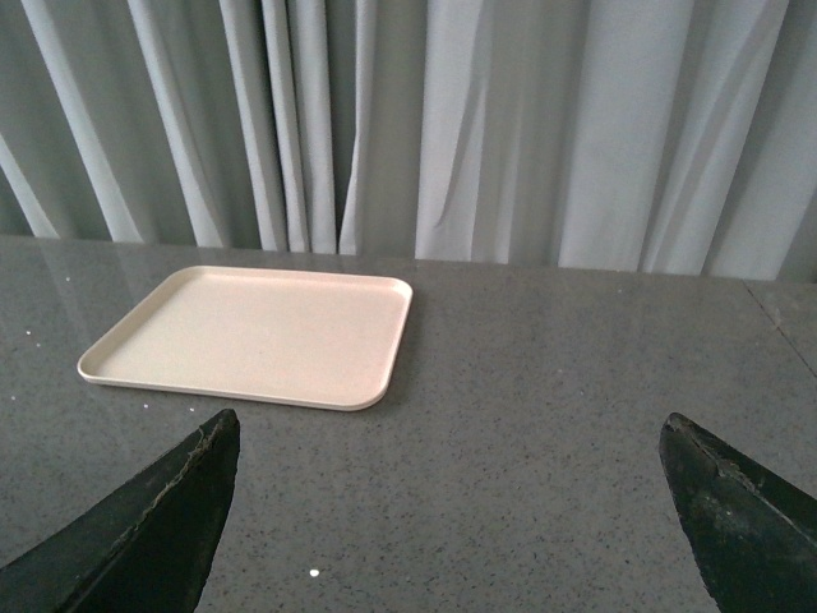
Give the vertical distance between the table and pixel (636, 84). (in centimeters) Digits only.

23.6

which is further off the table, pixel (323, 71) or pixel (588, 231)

pixel (323, 71)

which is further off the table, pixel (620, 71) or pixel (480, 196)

pixel (620, 71)

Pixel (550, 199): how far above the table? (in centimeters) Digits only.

9.1

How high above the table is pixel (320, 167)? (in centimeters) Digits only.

12.9

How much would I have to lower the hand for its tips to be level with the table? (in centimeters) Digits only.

24.0

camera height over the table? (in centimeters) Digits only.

31.2

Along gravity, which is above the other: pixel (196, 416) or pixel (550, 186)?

pixel (550, 186)

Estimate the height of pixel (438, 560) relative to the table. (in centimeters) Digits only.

0.0

